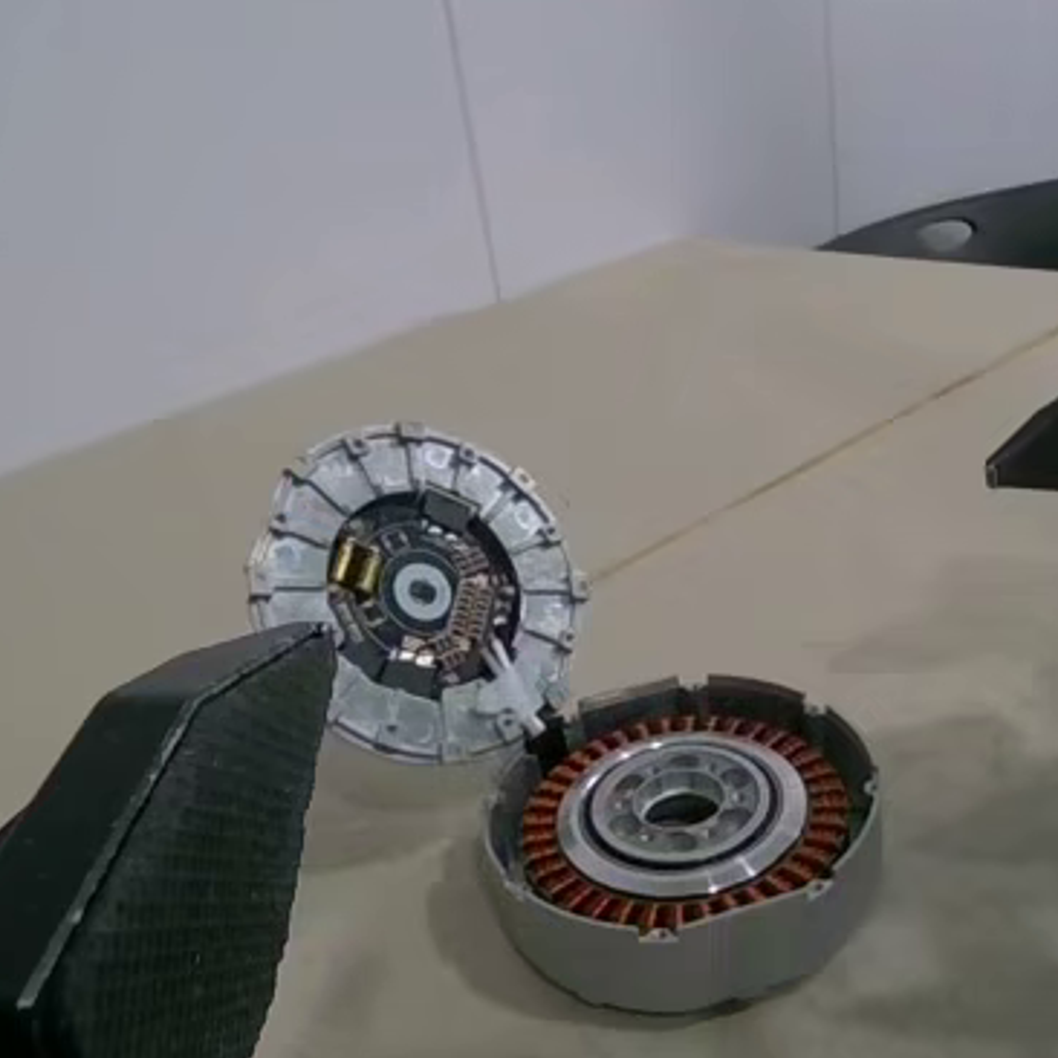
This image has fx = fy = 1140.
### the round silvery-grey metal motor assembly at (683, 833) broader than 4 cm
(a) No (b) Yes
(b) Yes

### how wide would u say the lid at (406, 542) is
(a) 7 cm (b) 11 cm (c) 4 cm
(a) 7 cm

### Checking: how far is the round silvery-grey metal motor assembly at (683, 833) from the lid at (406, 542)?
(a) 13 cm (b) 8 cm (c) 20 cm
(b) 8 cm

### What distance separates the round silvery-grey metal motor assembly at (683, 833) from the camera?
(a) 12 cm (b) 22 cm
(b) 22 cm

